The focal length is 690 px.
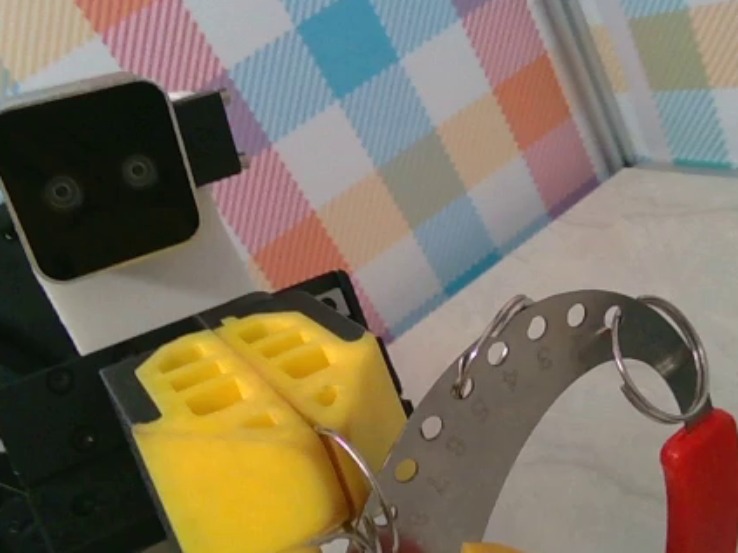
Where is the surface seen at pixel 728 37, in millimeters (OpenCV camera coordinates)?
(348, -231, 670)

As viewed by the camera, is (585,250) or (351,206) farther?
(351,206)

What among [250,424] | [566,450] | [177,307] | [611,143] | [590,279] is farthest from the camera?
[611,143]

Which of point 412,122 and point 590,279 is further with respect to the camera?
point 412,122

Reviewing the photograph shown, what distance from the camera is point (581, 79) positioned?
2.805ft

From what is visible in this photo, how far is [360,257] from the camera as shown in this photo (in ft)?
2.671

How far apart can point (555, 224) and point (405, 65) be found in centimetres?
25.5

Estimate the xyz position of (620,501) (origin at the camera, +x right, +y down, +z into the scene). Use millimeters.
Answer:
(168, 150, 444)

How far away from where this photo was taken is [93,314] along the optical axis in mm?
179

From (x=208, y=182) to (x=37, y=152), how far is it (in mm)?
41

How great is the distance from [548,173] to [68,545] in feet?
2.668

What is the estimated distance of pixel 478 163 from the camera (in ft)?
2.783

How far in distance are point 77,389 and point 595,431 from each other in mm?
430

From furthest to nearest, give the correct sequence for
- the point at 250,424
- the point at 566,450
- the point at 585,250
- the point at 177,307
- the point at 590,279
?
the point at 585,250 → the point at 590,279 → the point at 566,450 → the point at 177,307 → the point at 250,424

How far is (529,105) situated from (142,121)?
757 millimetres

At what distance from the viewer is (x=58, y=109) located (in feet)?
0.516

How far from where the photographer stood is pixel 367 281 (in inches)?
32.47

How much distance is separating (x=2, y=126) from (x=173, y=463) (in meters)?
0.087

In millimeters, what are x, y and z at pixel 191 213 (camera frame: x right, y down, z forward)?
(-46, -16, 178)

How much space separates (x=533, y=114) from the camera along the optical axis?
2.833 feet

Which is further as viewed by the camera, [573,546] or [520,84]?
[520,84]

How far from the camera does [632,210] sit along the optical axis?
759 mm

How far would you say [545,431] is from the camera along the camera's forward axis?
536 millimetres
